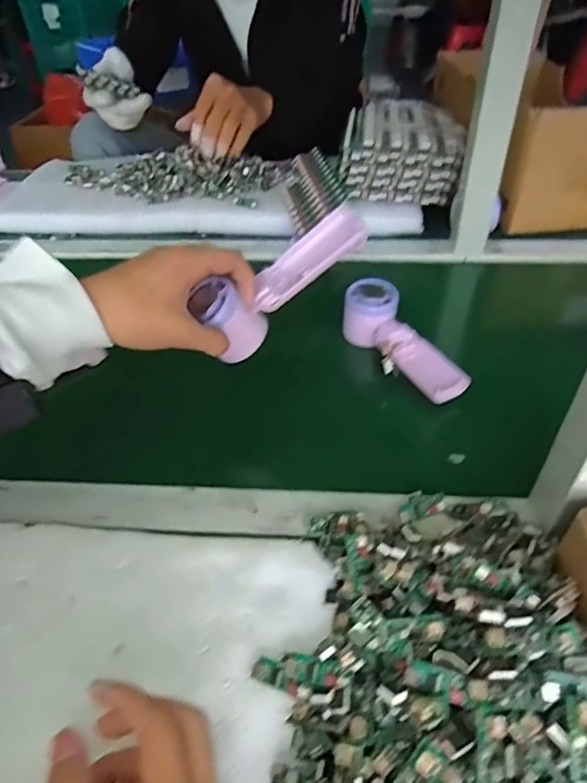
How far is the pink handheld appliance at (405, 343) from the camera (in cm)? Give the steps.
Opposite edges: (349, 286), (446, 403)
Physical size ≈ 16.0 cm
Size in the image = √((446 − 349)² + (403 − 286)²) = 152 px
Focal length ≈ 520 px
Depth = focal length × physical size / size in the image = 520 × 16.0 / 152 = 54.7 cm
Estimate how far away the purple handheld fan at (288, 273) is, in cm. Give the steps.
Opposite edges: (201, 324), (362, 221)
Physical size ≈ 15.9 cm
Size in the image = √((362 − 201)² + (324 − 221)²) = 191 px
Depth = focal length × physical size / size in the image = 520 × 15.9 / 191 = 43.3 cm
